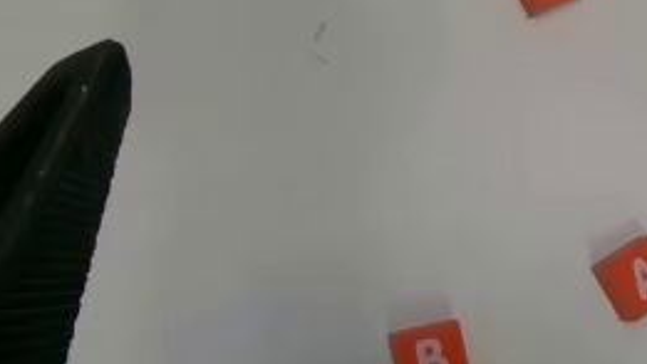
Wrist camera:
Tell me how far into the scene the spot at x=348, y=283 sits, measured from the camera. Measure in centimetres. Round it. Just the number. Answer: 37
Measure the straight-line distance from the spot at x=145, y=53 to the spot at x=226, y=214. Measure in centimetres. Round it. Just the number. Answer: 8
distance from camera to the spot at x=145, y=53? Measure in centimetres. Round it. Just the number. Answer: 37
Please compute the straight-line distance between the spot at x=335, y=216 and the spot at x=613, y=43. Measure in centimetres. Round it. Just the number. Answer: 17
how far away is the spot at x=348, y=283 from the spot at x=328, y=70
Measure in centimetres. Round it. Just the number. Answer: 10
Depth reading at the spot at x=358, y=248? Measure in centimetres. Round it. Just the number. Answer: 37
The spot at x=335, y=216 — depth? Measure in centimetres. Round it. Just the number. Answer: 37
